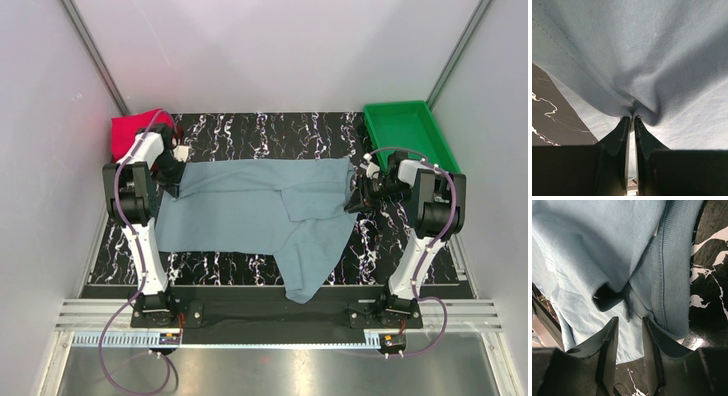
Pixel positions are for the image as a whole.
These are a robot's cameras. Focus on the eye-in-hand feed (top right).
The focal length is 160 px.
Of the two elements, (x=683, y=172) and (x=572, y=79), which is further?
(x=572, y=79)

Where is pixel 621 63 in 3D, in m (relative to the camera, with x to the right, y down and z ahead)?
(-0.007, -0.026, 0.122)

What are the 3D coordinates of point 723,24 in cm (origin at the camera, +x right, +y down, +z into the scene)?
(6.4, -5.1, 10.7)

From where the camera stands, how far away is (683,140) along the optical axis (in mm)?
218

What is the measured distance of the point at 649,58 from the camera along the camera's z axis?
0.393ft

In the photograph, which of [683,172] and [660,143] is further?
[660,143]

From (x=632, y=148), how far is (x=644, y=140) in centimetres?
1.0

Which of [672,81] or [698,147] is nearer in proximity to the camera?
[672,81]

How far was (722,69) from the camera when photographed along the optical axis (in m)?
0.126

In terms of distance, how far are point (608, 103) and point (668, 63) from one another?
65mm

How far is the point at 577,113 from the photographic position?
6.42 inches

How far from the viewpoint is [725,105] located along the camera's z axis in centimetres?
16.8

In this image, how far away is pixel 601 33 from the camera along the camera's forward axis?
105 millimetres

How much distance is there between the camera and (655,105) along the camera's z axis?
0.153 metres

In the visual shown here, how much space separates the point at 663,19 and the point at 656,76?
46 millimetres

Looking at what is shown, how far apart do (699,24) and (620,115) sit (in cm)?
10.1

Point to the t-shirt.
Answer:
(666, 61)

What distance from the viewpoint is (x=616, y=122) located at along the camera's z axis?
17.7 cm
